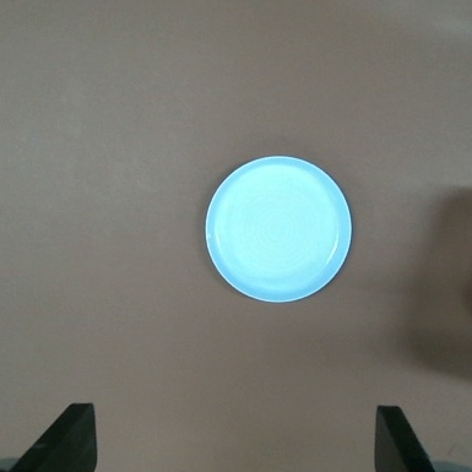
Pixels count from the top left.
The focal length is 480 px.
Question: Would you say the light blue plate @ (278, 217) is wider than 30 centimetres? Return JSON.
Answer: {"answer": false}

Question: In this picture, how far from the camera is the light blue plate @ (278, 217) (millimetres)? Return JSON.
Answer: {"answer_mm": 618}

